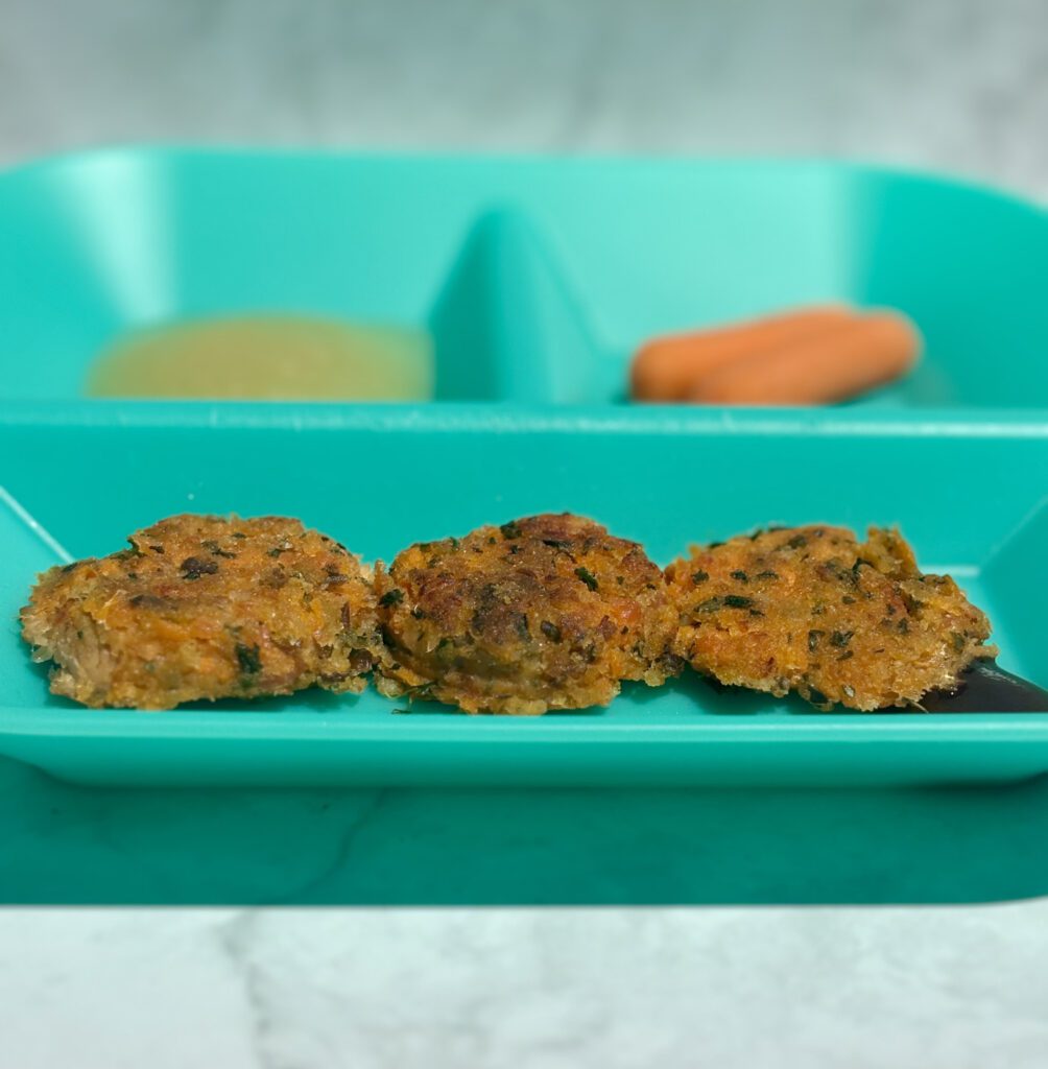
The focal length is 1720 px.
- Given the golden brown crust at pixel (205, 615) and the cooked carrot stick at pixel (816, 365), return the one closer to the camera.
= golden brown crust
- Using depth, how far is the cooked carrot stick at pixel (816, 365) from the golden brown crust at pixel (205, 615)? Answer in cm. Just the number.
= 15.5
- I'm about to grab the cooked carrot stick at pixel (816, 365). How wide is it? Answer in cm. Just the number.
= 1.3
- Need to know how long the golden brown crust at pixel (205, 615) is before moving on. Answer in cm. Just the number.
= 5.1
